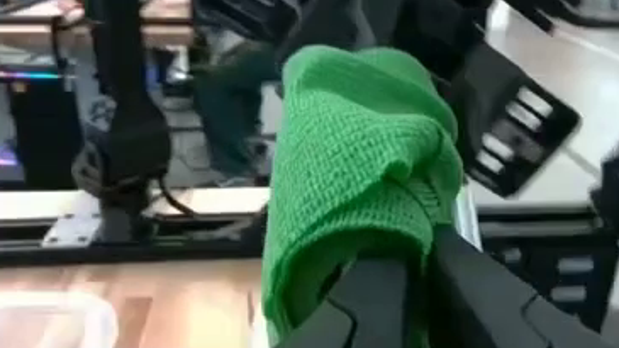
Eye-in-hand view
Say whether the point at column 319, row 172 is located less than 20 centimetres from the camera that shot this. yes
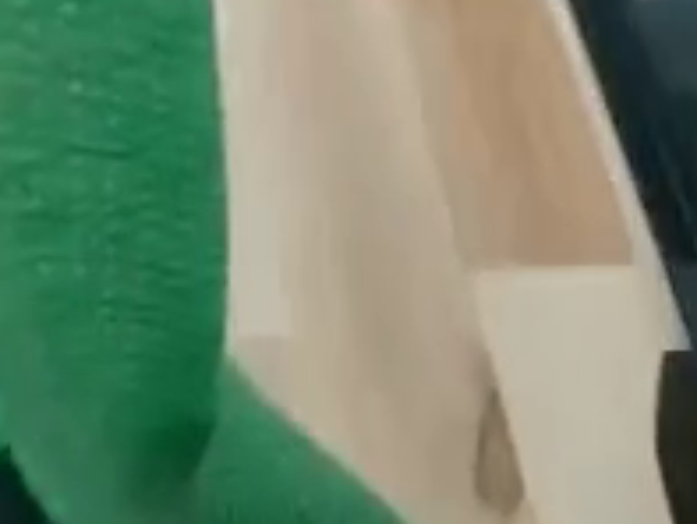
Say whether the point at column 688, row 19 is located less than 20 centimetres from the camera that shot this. no
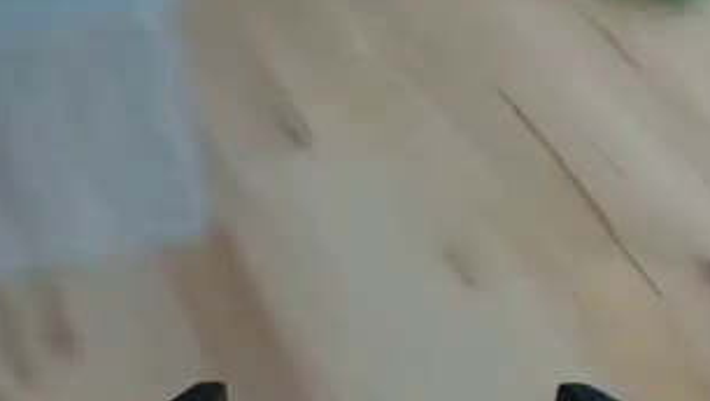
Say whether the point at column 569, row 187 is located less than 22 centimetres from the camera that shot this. no
